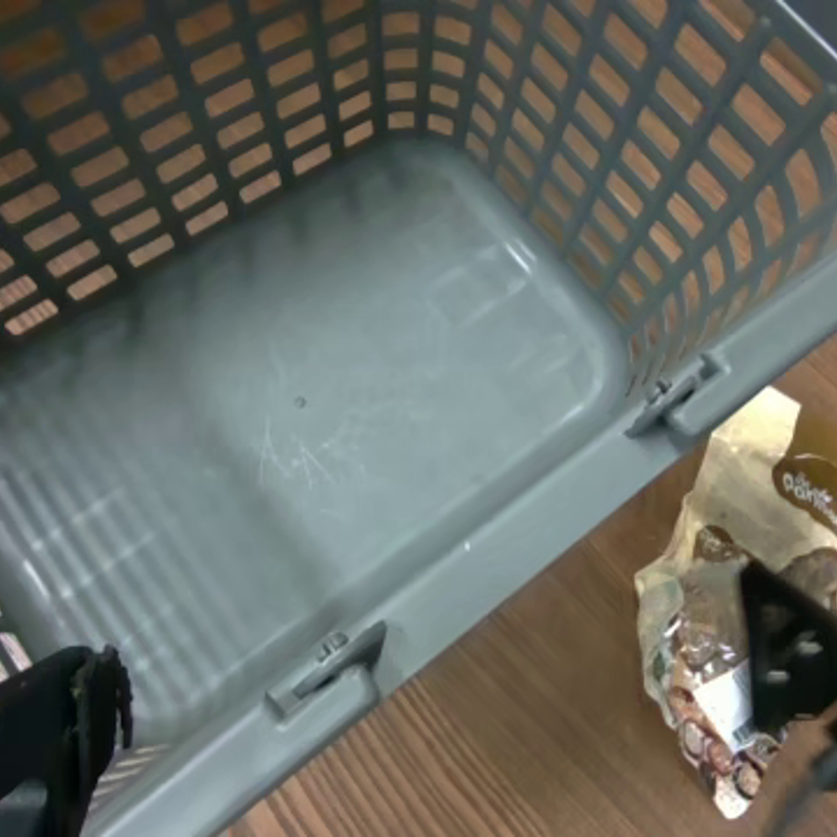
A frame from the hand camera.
Input: Distance from the jaw tips to the packet along the approach axis?
Options: 52.4 cm | 29.8 cm
Output: 29.8 cm
Input: Distance from the jaw tips to the grey basket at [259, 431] along the approach axis?
Options: 15.1 cm | 62.7 cm | 30.8 cm | 127.6 cm
Output: 30.8 cm
Input: Is the packet left or right of the robot hand?
Options: left | right
Output: right
Input: How far to the side of the end effector does the grey basket lie?
Options: 12.9 cm left | 12.9 cm right
Output: 12.9 cm left
